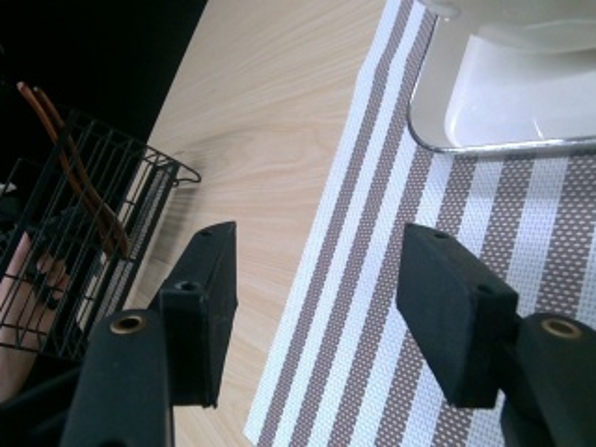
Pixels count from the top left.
> Which one is closer to the lens, the plate near x=537, y=112 or the spot at pixel x=228, y=40, in this image?
The plate near x=537, y=112.
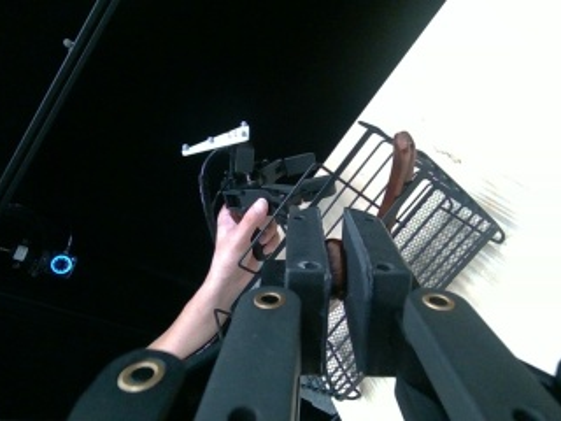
> Which one is closer to the lens, the spot at pixel x=340, y=199 or the basket near x=449, y=218, in this image?
The basket near x=449, y=218.
